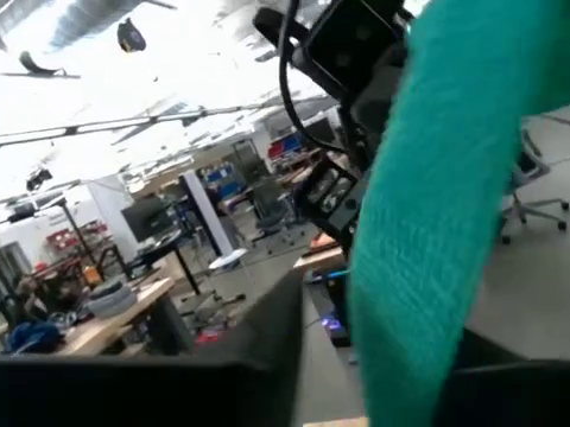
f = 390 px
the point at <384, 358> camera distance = 7.8 cm
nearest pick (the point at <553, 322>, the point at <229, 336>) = The point at <229, 336>
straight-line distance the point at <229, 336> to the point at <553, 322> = 249.1 cm
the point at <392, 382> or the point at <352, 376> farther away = The point at <352, 376>
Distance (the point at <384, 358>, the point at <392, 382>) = 0.5 cm
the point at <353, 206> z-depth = 21.0 cm
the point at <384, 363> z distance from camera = 7.8 cm
